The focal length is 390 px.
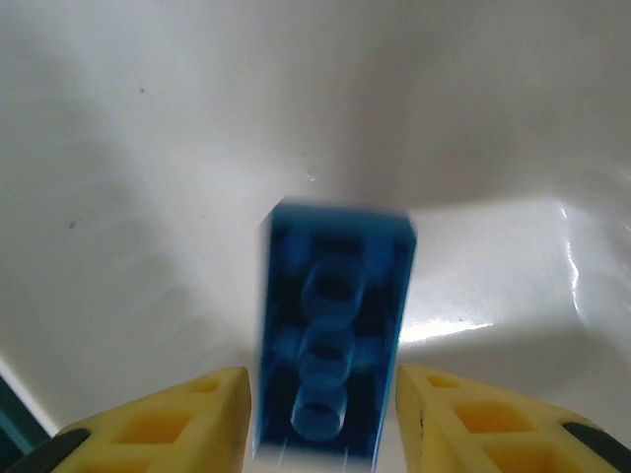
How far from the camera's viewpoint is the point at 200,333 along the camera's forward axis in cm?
15.9

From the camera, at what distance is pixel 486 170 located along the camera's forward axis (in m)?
0.108

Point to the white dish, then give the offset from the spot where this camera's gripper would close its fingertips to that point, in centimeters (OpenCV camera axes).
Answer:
(148, 148), offset (-6.2, -6.7, 4.4)

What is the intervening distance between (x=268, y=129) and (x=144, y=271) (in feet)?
0.245

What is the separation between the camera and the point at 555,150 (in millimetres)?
103

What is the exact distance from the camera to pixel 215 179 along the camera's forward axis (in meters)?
0.134

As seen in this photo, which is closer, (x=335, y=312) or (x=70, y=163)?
(x=335, y=312)

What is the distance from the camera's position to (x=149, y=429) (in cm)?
7.0

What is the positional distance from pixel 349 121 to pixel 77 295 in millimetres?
105

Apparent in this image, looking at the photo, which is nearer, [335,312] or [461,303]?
[335,312]

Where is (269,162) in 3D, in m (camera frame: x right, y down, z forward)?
(-0.016, -0.024, 0.126)

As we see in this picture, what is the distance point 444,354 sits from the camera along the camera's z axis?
0.447ft

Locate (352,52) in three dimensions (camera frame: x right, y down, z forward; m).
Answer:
(0.009, -0.051, 0.106)

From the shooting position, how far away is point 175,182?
14.0cm

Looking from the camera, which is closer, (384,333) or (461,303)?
(384,333)

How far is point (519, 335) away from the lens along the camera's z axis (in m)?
0.125

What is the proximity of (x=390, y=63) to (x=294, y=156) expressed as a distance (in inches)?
1.56

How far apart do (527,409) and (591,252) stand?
62mm
